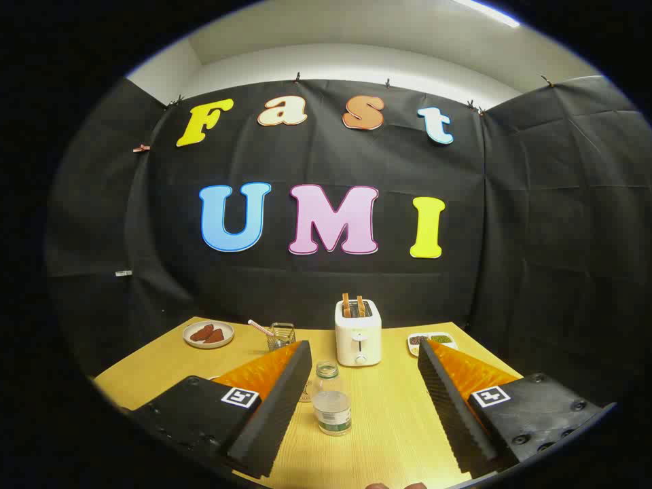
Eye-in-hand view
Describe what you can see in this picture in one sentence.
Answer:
Between two black and orange gripper jaws, a wooden table holds a white toaster with bread in it, a clear bottle, a plate of reddish-brown food and a few other items, in front of a black curtain with colourful letters spelling "Fast UMI".
Find the depth of the plate at (207, 334). No need to be exact.
Answer:
around 0.68 m
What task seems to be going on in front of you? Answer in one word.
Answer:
Toasting
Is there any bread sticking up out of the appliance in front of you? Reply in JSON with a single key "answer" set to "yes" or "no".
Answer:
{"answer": "yes"}
